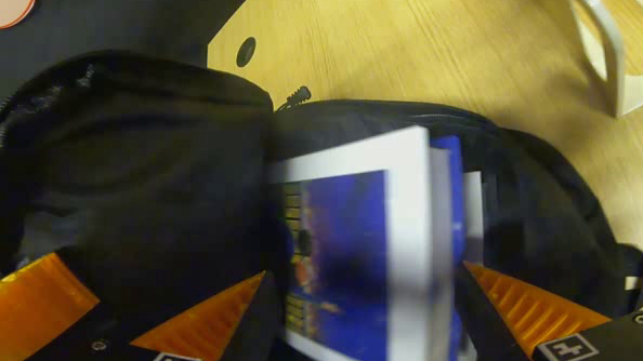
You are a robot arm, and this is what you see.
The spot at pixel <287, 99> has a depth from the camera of 42 cm.
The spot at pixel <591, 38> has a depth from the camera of 17 cm.
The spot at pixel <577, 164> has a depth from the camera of 18 cm.
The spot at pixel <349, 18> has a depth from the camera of 35 cm.
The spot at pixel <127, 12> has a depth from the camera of 48 cm.
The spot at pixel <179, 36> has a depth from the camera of 60 cm.
